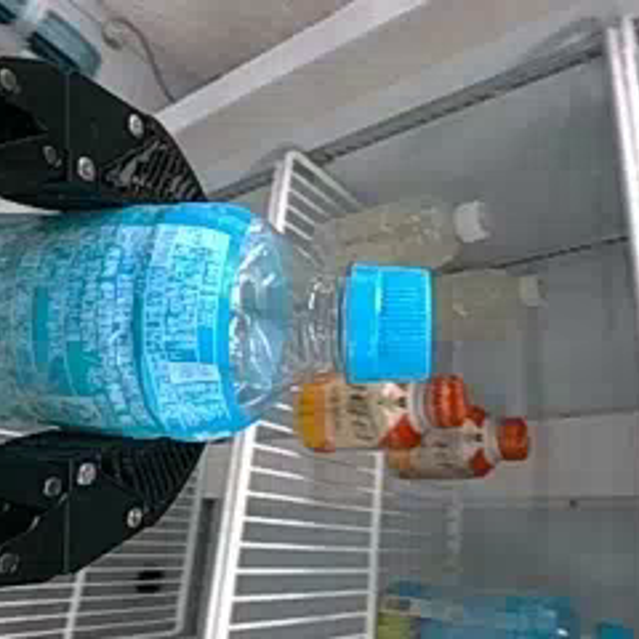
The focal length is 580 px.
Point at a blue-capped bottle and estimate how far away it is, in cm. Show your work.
Position in the image: (131, 323)
Opposite edges: (173, 206), (173, 435)
Apparent size = 435 - 206 = 229 px
Actual size ≈ 5.6 cm
Depth = focal length · actual size / apparent size = 580 · 5.6 / 229 = 14.2 cm
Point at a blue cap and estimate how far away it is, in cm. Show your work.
Position in the image: (387, 326)
Opposite edges: (388, 267), (388, 379)
Apparent size = 379 - 267 = 112 px
Actual size ≈ 3.0 cm
Depth = focal length · actual size / apparent size = 580 · 3.0 / 112 = 15.5 cm
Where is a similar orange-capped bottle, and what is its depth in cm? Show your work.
Position in the image: (352, 416)
Opposite edges: (296, 414), (467, 414)
Apparent size = 467 - 296 = 171 px
Actual size ≈ 13.4 cm
Depth = focal length · actual size / apparent size = 580 · 13.4 / 171 = 45.5 cm
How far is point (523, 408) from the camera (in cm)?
67.1
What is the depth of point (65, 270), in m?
0.137
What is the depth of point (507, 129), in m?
0.484
